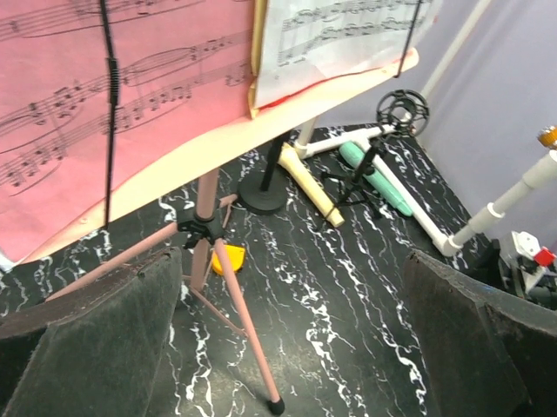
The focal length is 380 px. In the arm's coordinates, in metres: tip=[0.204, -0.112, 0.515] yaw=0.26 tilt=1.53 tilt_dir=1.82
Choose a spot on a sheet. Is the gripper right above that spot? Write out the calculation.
Sheet: pixel (20, 49)
Spot straight below the gripper: below the picture
Offset right in the picture ≈ -0.118 m
Offset up in the picture ≈ 0.063 m
Picture right, in the arm's axes = (cos(yaw), sin(yaw)) = (cos(0.26), sin(0.26)) = (0.966, 0.257)
Picture up, in the arm's axes = (-sin(yaw), cos(yaw)) = (-0.257, 0.966)
Move = offset right × picture right + offset up × picture up = -0.118 × (0.966, 0.257) + 0.063 × (-0.257, 0.966) = (-0.130, 0.031) m
Target = tip + move = (0.204, -0.112) + (-0.130, 0.031) = (0.074, -0.081) m
Length of the move = √((-0.130)² + 0.031²) = 0.134 m
Lined up (within 0.02 m)? 0.134 ≥ 0.02, so no
